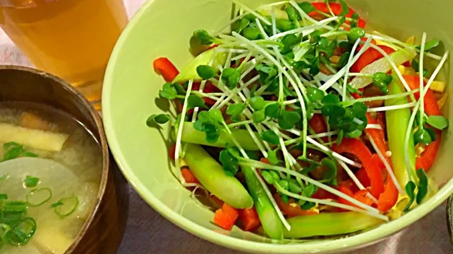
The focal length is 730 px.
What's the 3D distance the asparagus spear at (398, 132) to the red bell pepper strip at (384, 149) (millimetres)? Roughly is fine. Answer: 10
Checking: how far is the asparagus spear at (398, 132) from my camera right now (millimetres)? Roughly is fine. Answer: 318
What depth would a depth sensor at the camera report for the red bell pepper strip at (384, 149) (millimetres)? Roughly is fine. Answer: 323
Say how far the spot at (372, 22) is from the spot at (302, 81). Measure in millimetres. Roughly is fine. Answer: 58
